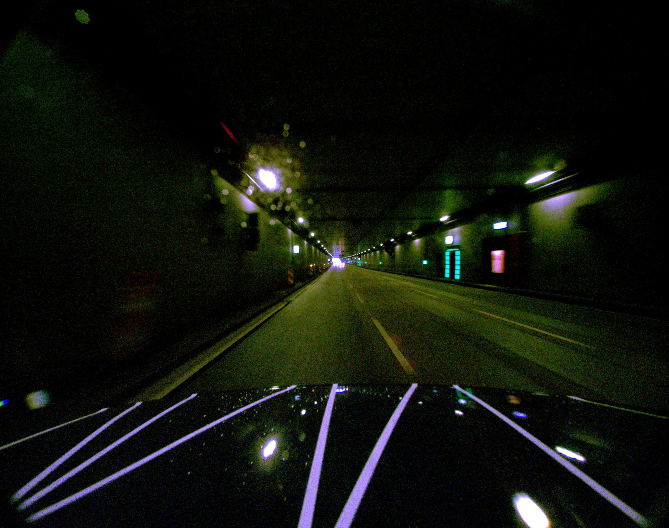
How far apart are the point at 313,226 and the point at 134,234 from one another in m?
17.7

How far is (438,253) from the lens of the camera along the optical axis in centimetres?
2071

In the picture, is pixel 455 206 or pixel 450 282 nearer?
pixel 455 206

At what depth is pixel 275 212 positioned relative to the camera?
13000 millimetres

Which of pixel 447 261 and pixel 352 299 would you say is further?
pixel 447 261

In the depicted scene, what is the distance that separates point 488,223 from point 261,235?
12.9 meters

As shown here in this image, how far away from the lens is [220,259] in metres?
7.01

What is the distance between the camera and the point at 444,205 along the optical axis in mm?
14635

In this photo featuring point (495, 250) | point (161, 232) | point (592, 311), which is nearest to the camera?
point (161, 232)

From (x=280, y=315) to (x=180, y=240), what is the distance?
384 cm

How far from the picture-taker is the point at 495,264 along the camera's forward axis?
42.1 feet

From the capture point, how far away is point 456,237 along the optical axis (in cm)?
1784

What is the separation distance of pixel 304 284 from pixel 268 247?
22.3 feet

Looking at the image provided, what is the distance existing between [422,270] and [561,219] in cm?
1592

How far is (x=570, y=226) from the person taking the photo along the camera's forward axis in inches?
358

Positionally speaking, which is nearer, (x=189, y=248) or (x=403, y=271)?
(x=189, y=248)

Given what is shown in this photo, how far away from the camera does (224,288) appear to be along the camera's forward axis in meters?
7.23

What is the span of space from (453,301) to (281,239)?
33.6 ft

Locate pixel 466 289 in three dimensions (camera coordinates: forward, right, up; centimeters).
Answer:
(1239, 686, -123)

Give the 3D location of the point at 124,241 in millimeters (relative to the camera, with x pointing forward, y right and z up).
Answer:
(3865, -3474, 411)

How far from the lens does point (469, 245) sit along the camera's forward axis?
1607cm

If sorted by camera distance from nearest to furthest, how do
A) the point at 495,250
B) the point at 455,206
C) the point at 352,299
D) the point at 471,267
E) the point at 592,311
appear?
1. the point at 592,311
2. the point at 352,299
3. the point at 495,250
4. the point at 455,206
5. the point at 471,267

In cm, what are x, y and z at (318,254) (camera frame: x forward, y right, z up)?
(4146, -307, 223)
